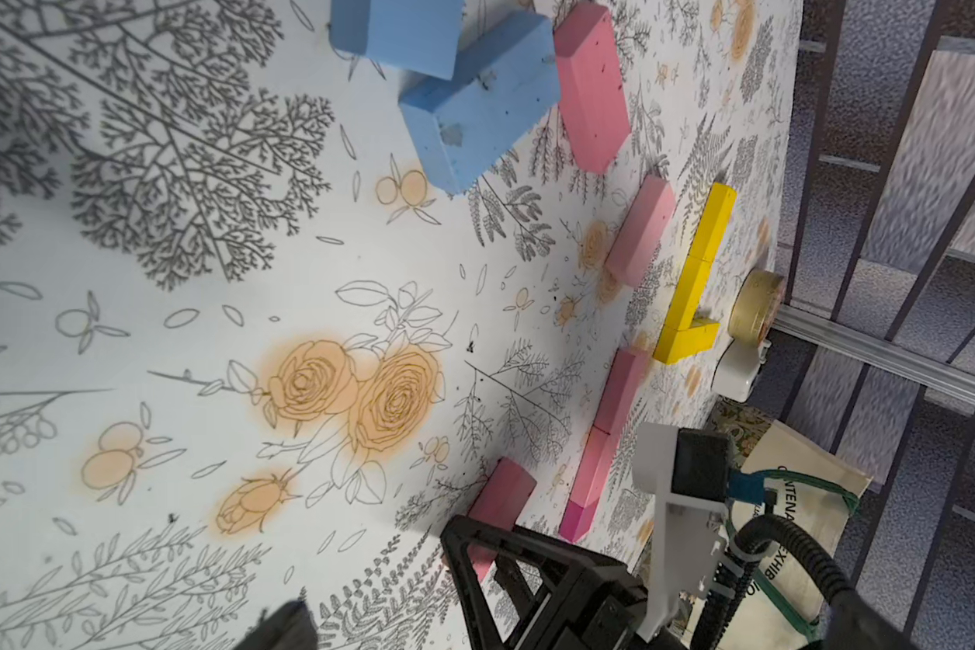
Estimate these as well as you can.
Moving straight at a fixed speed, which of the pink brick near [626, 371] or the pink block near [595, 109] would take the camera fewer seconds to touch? the pink block
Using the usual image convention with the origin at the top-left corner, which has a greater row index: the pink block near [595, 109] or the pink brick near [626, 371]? the pink brick
